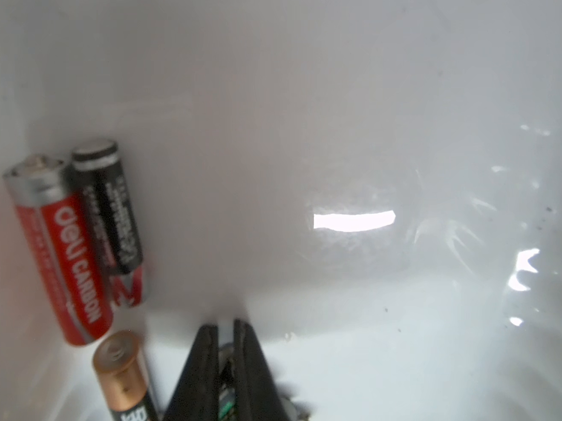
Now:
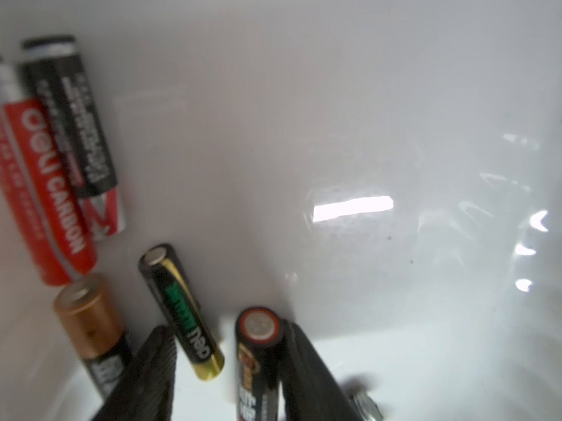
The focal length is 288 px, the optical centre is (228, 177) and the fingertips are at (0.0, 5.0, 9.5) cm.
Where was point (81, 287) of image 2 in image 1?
[115, 349]
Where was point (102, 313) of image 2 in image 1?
[136, 372]
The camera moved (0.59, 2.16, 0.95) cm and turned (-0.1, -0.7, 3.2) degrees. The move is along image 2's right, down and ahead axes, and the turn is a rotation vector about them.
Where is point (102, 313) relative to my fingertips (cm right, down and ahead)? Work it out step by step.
Match in image 1: (136, 372)
Lens distortion: small, but non-square pixels can throw off triangulation
Depth: about 8.0 cm
Right of the camera: about -3.5 cm
Down from the camera: about 3.6 cm
From the fingertips = (right, down, depth) - fingertips = (-3.5, 3.6, 8.0) - (0.0, 5.0, 9.5) = (-3.5, -1.4, -1.5) cm
Would closing now pinch that exact spot? no
